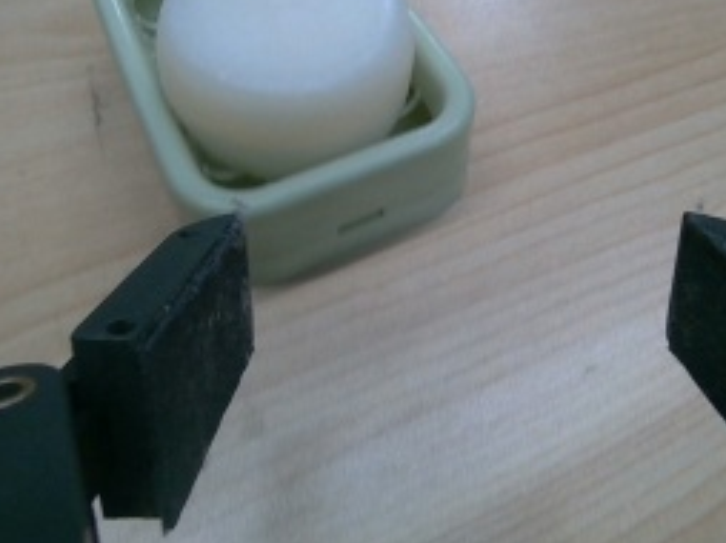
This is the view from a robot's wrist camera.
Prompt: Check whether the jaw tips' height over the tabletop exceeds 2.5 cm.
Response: Yes.

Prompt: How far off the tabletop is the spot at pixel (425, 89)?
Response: 2.9 cm.

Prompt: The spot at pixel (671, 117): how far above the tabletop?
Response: 0.0 cm.

